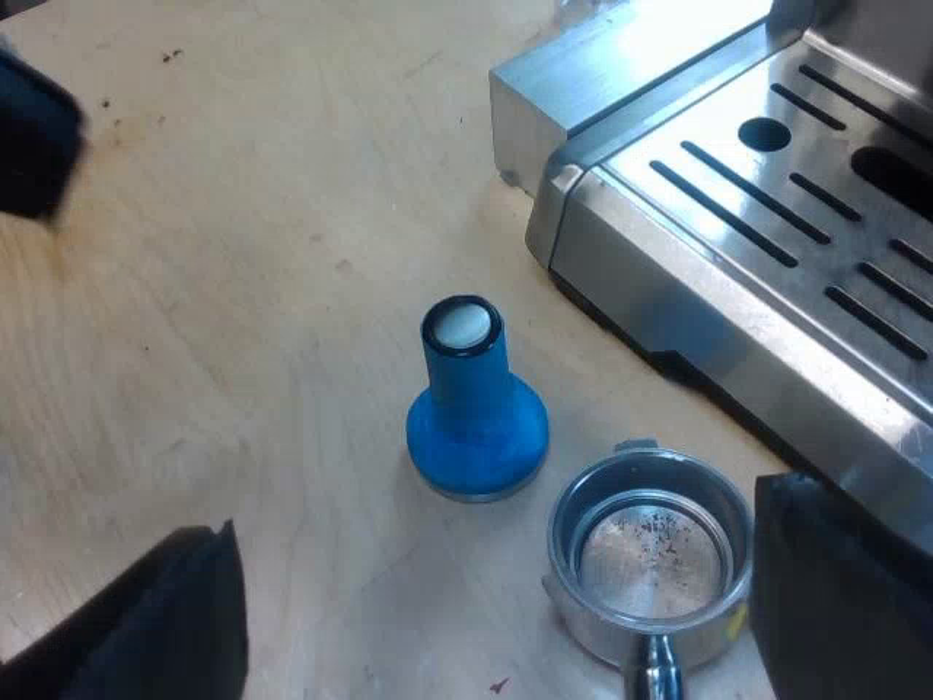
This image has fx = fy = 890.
**Question:** Estimate the distance between the camera and the tamper. (in cm) Number only.
**Answer:** 28.7

**Question:** Before the grasp: does the tamper fit within a 6 centimetres grip aperture?
**Answer:** Yes

**Question:** How much distance separates the camera from the basket (cm)? Number only.
**Answer:** 27.7

